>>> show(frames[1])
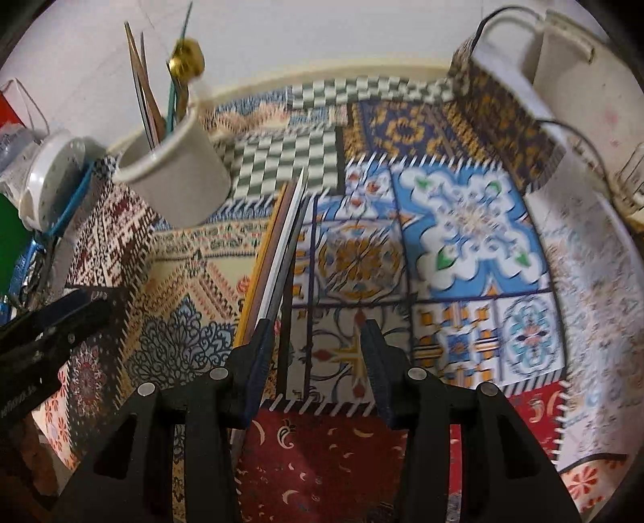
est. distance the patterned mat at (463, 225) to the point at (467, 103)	19.5 cm
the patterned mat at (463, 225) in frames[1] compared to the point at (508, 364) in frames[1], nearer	the point at (508, 364) in frames[1]
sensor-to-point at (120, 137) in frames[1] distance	31.4 cm
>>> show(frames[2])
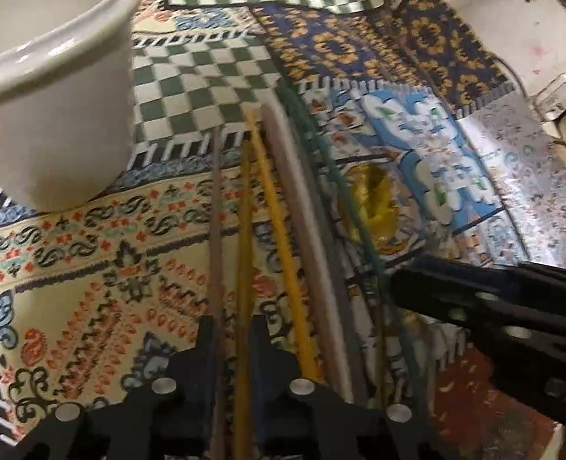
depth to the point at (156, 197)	14.3 cm
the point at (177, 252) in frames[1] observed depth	21.5 cm
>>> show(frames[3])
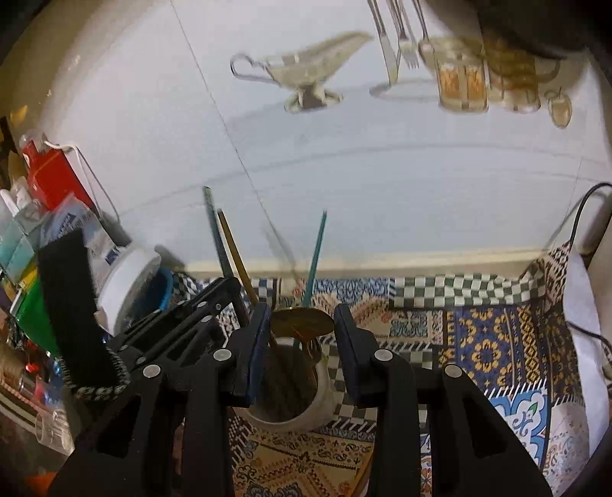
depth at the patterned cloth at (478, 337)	22.0 cm
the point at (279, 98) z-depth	18.9 cm
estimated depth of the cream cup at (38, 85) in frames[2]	6.1 cm
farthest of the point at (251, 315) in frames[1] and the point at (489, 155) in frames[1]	the point at (489, 155) in frames[1]
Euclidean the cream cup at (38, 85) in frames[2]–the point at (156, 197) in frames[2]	8.6 cm
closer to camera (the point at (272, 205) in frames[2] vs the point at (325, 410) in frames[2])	the point at (325, 410) in frames[2]
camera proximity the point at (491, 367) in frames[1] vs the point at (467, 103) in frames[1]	the point at (491, 367) in frames[1]
